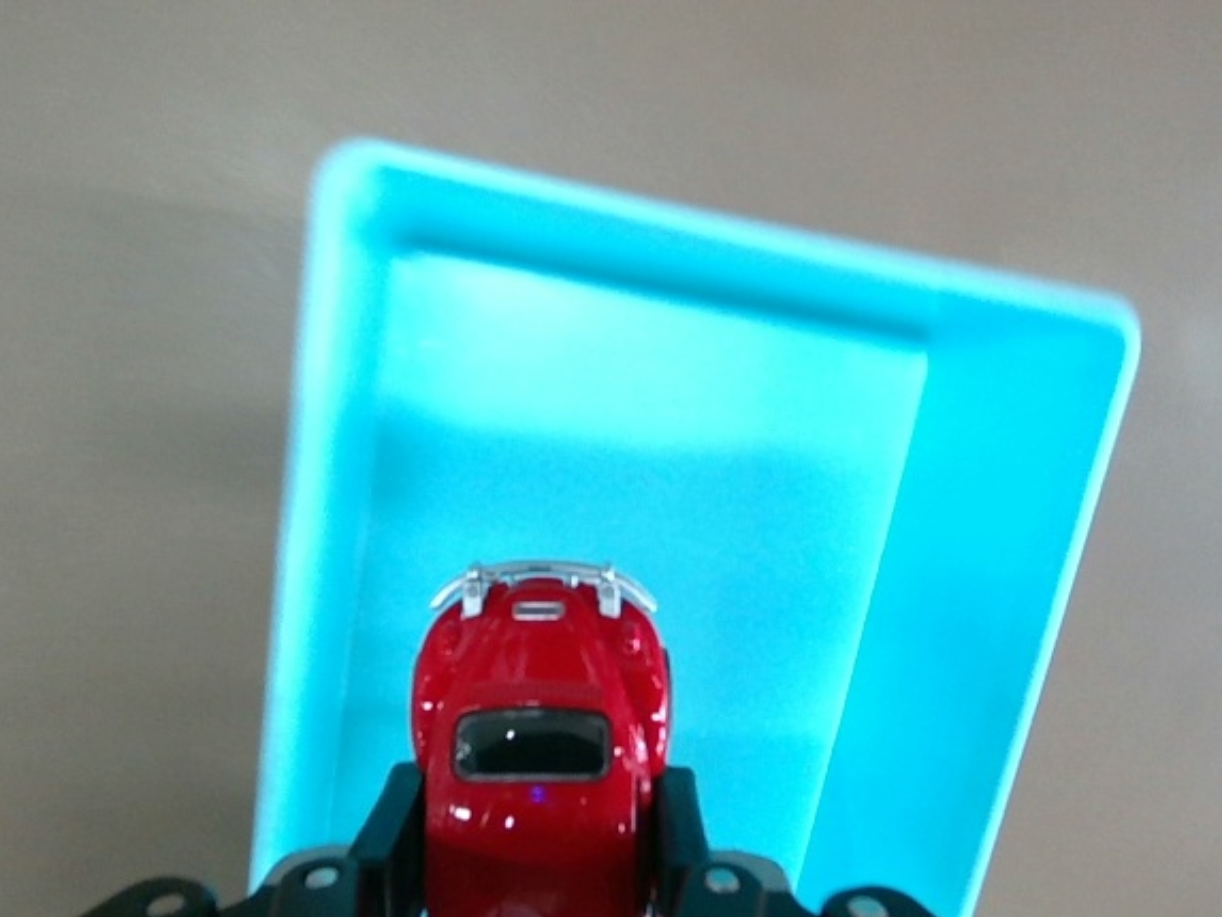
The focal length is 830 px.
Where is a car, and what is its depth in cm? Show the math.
Pixel: (542, 694)
Opposite edges: (425, 793), (651, 793)
Size in pixels = 651 − 425 = 226 px
Actual size ≈ 3.8 cm
Distance from the camera = focal length × actual size / size in pixels = 830 × 3.8 / 226 = 14.0 cm
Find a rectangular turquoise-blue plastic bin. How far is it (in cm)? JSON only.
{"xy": [832, 442], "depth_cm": 34.4}
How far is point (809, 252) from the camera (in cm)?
23.8
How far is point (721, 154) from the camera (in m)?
0.312
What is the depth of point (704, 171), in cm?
31.3
